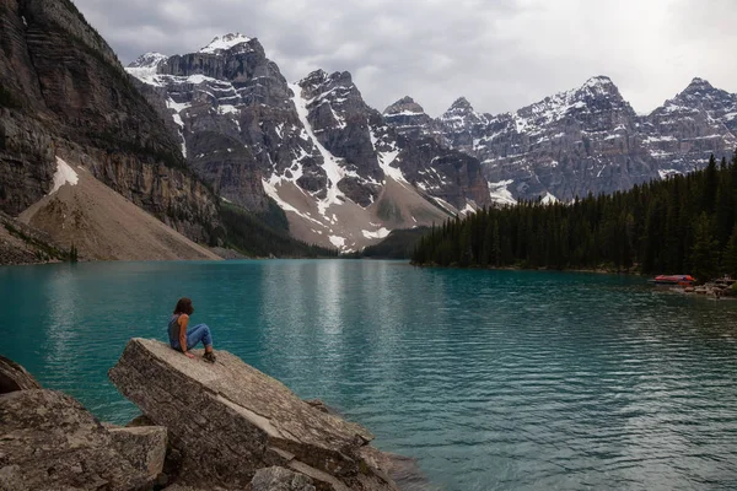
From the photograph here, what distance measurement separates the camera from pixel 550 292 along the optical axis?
257 ft

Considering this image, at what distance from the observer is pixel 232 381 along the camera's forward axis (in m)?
14.2

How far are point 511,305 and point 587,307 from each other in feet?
28.3

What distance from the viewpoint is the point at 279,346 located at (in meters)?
37.8

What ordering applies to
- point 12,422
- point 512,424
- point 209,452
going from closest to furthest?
point 12,422 < point 209,452 < point 512,424

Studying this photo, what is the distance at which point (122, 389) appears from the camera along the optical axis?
1334 cm

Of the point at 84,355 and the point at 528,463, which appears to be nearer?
the point at 528,463

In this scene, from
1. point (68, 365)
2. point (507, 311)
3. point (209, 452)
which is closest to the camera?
point (209, 452)

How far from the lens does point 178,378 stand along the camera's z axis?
12898mm

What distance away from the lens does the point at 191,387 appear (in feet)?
41.9

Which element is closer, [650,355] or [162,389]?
[162,389]

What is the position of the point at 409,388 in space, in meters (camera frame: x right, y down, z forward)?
(2.13, 7.40, 26.20)

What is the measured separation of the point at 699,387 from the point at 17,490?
28985 millimetres

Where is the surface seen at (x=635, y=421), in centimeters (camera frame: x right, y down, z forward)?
(1110, 732, 2105)

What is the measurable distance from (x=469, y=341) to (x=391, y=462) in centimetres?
2287

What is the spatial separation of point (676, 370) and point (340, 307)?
39.1m

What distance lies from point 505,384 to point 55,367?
84.3 ft

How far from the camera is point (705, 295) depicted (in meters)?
71.8

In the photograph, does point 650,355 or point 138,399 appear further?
point 650,355

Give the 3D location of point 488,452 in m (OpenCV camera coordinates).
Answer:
(4.25, 7.35, 17.98)

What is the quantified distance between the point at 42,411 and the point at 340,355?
25355mm

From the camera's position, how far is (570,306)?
198 ft

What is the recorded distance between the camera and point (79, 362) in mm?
30953
